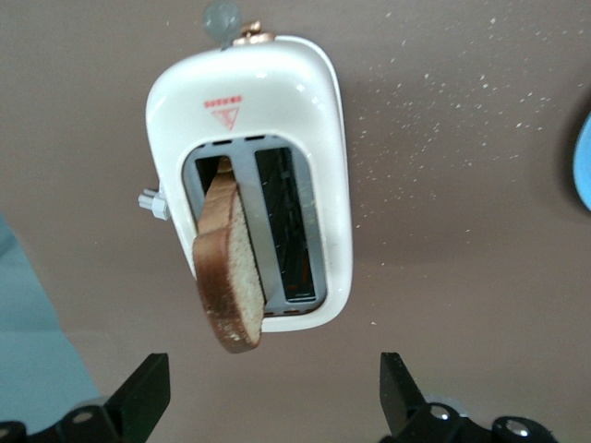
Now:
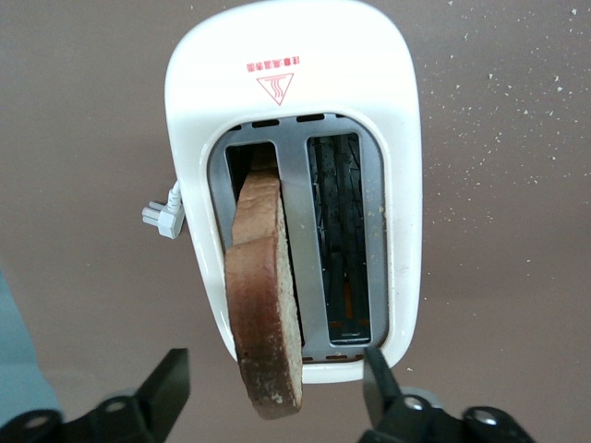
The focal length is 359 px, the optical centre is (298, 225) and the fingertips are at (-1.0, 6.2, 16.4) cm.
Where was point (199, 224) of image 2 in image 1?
[179, 216]
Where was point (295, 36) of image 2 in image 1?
[239, 80]
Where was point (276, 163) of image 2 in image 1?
[233, 170]
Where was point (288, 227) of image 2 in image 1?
[246, 216]
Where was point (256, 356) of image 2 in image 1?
[216, 309]
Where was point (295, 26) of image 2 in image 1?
[237, 74]
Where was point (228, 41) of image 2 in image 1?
[189, 86]
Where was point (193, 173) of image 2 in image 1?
[171, 179]
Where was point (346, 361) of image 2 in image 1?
[299, 314]
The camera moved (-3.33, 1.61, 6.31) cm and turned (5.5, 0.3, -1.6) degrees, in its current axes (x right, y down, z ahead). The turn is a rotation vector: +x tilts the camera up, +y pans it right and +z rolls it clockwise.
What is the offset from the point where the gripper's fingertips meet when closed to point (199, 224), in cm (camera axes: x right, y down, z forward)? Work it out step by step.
In image 1: (179, 216)
Lens distortion: small
Corrected for the turn = (179, 216) rotated by (-5.5, -0.3, 1.6) degrees = (177, 247)
Parallax in y = 247 - 224 = 23 px
Pixels from centre = 247 - 225 = 22 px
Depth = (focal length * move down - pixels from centre * move ahead) / parallax = (359 * 1.61 - 22 * 6.31) / 23 = (577.99 - 138.82) / 23 = 439.17 / 23 = 19.1 cm
Right of the camera = (x - centre x) * depth / focal length = (199 - 298) * 19.1 / 359 = -5.3 cm
Down from the camera = (y - centre y) * depth / focal length = (224 - 225) * 19.1 / 359 = -0.1 cm
From the fingertips = (right, down, depth) - fingertips = (-5.3, -0.1, 19.1) - (-1.0, 6.2, 16.4) = (-4.3, -6.3, 2.7) cm
Would the fingertips close on that exact spot? no
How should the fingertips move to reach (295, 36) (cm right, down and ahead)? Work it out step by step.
In image 1: (239, 80)
Lens distortion: small
Corrected for the turn = (239, 80) rotated by (-5.5, -0.3, 1.6) degrees = (243, 117)
Parallax in y = 117 - 36 = 81 px
Pixels from centre = 117 - 225 = -108 px
Depth = (focal length * move down - pixels from centre * move ahead) / parallax = (359 * 1.61 - (-108) * 6.31) / 81 = (577.99 - (-681.48)) / 81 = 1259.47 / 81 = 15.5 cm
Right of the camera = (x - centre x) * depth / focal length = (295 - 298) * 15.5 / 359 = -0.1 cm
Down from the camera = (y - centre y) * depth / focal length = (36 - 225) * 15.5 / 359 = -8.2 cm
From the fingertips = (right, down, depth) - fingertips = (-0.1, -8.2, 15.5) - (-1.0, 6.2, 16.4) = (0.9, -14.4, -0.9) cm
Would the fingertips close on that exact spot? no
